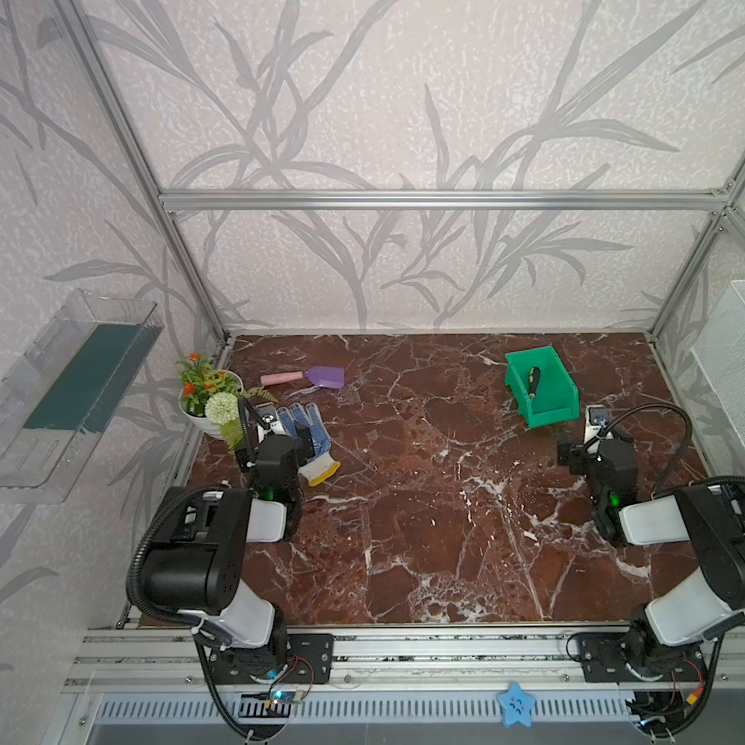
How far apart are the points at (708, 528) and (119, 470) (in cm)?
96.3
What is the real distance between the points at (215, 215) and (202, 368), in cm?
34.5
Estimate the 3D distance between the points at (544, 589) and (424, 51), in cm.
96.6
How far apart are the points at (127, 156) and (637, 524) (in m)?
1.096
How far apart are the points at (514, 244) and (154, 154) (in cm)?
77.7
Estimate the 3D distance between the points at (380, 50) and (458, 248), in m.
0.431
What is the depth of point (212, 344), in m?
1.250
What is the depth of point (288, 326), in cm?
127.2
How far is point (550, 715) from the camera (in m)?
0.707
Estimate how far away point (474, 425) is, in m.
1.054
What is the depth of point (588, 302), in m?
1.220
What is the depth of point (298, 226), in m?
1.028
